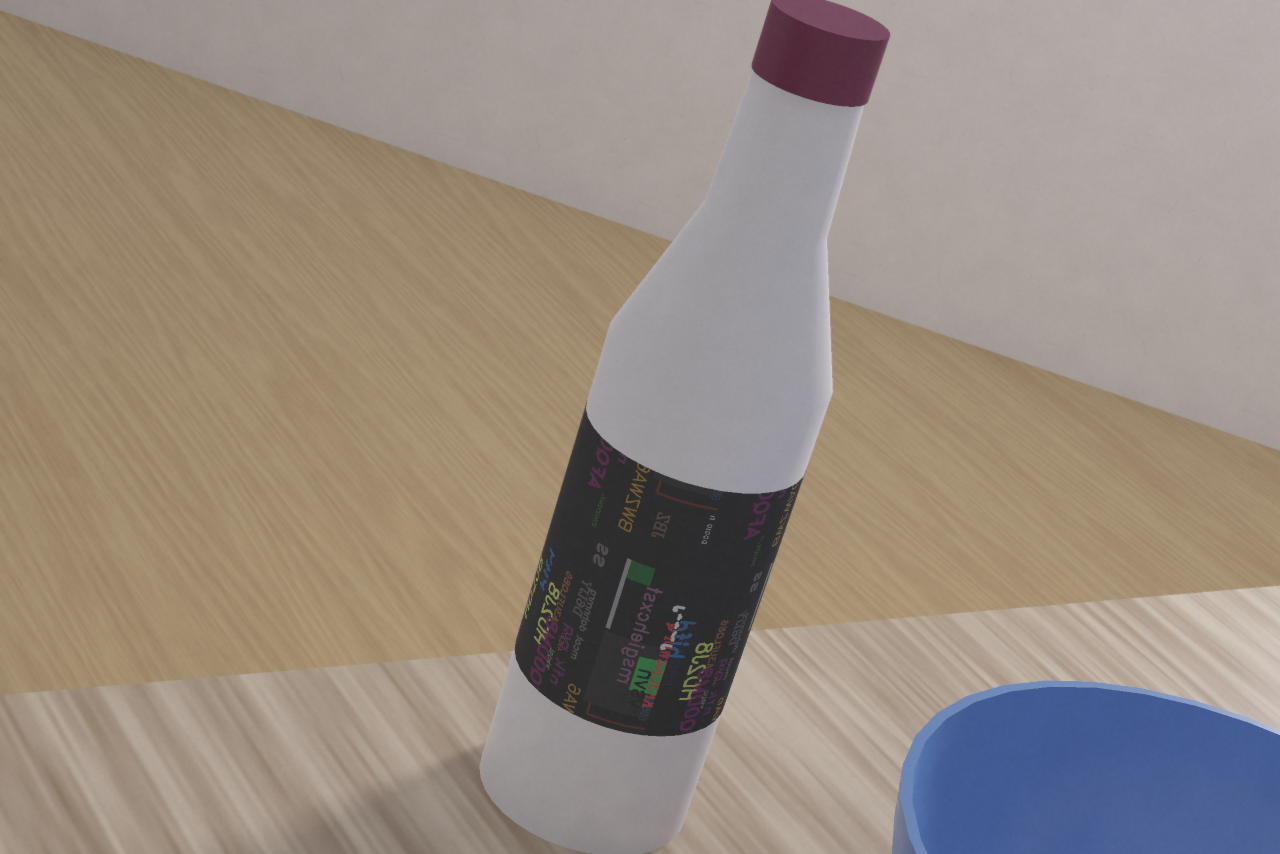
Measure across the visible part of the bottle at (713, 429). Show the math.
Actual size ≈ 5.8 cm
Edges: (591, 389), (808, 461)
Apparent size = √((808 − 591)² + (461 − 389)²) = 229 px
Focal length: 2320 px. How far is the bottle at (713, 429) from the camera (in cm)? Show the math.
Depth = focal length × actual size ÷ apparent size = 2320 × 5.8 ÷ 229 = 58.8 cm
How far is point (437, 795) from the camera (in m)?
0.632
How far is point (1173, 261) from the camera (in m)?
3.613
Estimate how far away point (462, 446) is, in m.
2.906
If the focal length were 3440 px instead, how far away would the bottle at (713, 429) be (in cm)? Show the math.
Depth = focal length × actual size ÷ apparent size = 3440 × 5.8 ÷ 229 = 87.1 cm
